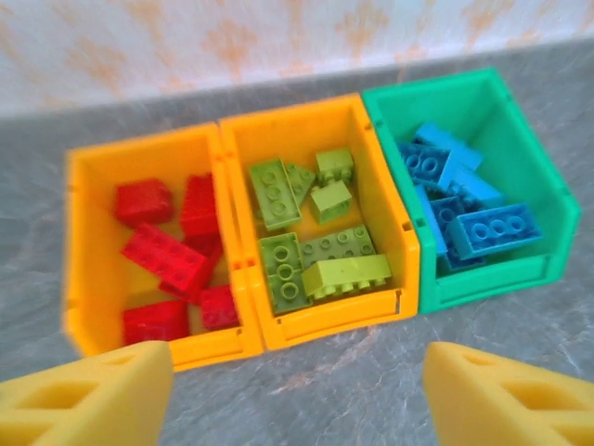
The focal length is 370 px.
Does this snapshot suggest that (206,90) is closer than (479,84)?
No

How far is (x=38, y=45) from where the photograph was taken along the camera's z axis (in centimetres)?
35.4

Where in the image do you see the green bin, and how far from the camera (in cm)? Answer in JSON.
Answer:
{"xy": [483, 283], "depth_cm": 27.8}

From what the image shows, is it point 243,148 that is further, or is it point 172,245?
point 243,148

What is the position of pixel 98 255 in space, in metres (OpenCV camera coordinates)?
(-0.150, 0.024, 0.280)

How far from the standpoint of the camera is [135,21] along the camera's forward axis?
1.144 feet

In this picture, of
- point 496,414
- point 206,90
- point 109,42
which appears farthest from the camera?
point 206,90

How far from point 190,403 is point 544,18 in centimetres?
55.2

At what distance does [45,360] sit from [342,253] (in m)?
0.27

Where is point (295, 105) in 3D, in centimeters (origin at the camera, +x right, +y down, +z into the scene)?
(0.3, -12.9, 39.9)

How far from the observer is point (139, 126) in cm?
39.1

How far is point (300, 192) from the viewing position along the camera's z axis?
1.123 feet

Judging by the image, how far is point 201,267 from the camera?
0.29m

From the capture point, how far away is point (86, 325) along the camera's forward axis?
0.24 m

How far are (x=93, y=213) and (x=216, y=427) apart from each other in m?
0.19

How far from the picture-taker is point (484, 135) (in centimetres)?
32.9

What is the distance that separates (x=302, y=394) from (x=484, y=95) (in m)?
0.30

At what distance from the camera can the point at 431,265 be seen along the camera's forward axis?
0.851 feet
